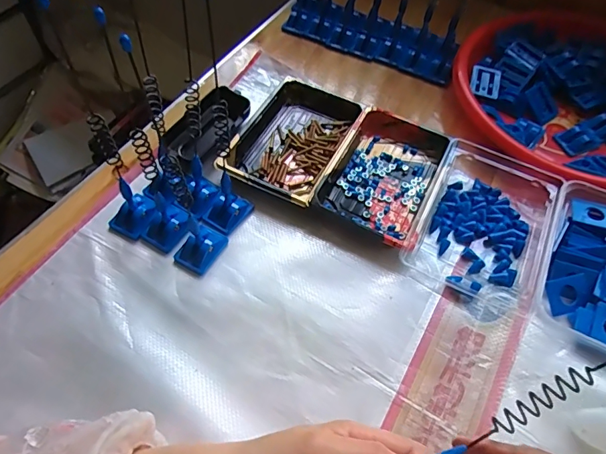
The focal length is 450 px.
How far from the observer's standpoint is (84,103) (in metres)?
1.18

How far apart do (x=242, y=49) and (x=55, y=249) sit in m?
0.36

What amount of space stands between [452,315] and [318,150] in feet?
0.74

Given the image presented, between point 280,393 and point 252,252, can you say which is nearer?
point 280,393

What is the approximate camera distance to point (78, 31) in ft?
3.67

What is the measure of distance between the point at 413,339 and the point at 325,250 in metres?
0.12

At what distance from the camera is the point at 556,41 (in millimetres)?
590

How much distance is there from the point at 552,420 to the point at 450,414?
82 mm

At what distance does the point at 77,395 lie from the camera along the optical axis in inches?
13.61

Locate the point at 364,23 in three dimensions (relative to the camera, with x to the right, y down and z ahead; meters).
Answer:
(0.085, -0.283, 0.620)

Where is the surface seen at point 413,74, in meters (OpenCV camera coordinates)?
(0.147, -0.201, 0.589)

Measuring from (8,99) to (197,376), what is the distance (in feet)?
3.41

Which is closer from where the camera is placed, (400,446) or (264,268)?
(400,446)

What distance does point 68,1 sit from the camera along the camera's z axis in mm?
1077

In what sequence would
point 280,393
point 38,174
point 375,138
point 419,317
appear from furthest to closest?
point 38,174
point 375,138
point 419,317
point 280,393

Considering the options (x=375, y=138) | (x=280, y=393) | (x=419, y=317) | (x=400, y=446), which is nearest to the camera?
(x=400, y=446)

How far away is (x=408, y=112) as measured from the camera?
0.57 m

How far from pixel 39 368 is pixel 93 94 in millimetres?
1015

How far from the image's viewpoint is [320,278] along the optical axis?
0.41 meters

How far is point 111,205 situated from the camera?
44.7cm

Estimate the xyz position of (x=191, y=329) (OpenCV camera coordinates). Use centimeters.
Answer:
(-9.6, 8.8, 38.2)

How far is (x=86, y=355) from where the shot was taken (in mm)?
363
